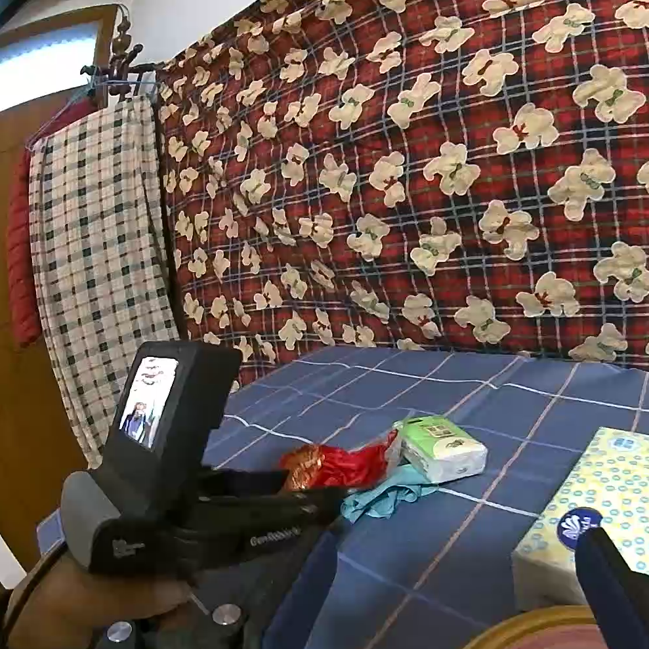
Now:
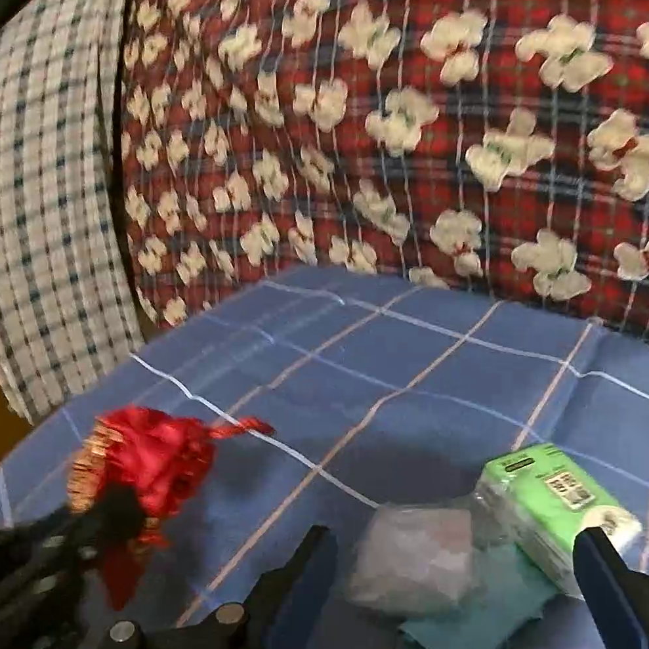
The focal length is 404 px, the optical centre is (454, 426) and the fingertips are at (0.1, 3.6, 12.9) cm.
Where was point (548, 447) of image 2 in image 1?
[439, 418]
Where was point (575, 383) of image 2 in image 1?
[489, 392]
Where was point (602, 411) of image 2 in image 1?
[502, 405]
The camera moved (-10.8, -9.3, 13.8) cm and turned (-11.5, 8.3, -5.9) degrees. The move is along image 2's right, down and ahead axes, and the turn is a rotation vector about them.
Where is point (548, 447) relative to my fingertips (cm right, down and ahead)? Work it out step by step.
Same point in image 1: (439, 418)
Lens distortion: small
Without the rotation = (439, 418) rotated by (11.5, -8.3, 5.9) degrees = (384, 330)
Shift in x = 384 − 548 = -164 px
Pixels from centre = 384 − 454 = -70 px
Depth = (focal length × move right − pixels from centre × move ahead) ÷ shift = (404 × (-10.8) − (-70) × 13.8) ÷ (-164) = (-4363.2 − (-966)) ÷ (-164) = -3397.2 ÷ (-164) = 20.7 cm
Right of the camera = (x − centre x) × depth ÷ focal length = (548 − 454) × 20.7 ÷ 404 = 4.8 cm
Down from the camera = (y − centre y) × depth ÷ focal length = (447 − 426) × 20.7 ÷ 404 = 1.1 cm
Offset = (right, down, depth) − fingertips = (4.8, 1.1, 20.7) − (0.1, 3.6, 12.9) = (4.7, -2.5, 7.8) cm
Between the fingers? no
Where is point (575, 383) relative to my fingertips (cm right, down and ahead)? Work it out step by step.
Same point in image 1: (489, 392)
Lens distortion: small
Without the rotation = (489, 392) rotated by (11.5, -8.3, 5.9) degrees = (438, 309)
Shift in x = 438 − 575 = -137 px
Pixels from centre = 438 − 454 = -16 px
Depth = (focal length × move right − pixels from centre × move ahead) ÷ shift = (404 × (-10.8) − (-16) × 13.8) ÷ (-137) = (-4363.2 − (-220.8)) ÷ (-137) = -4142.4 ÷ (-137) = 30.2 cm
Right of the camera ≈ 9.3 cm
Down from the camera ≈ -3.3 cm
Offset = (right, down, depth) − fingertips = (9.3, -3.3, 30.2) − (0.1, 3.6, 12.9) = (9.2, -6.9, 17.3) cm
Between the fingers? no
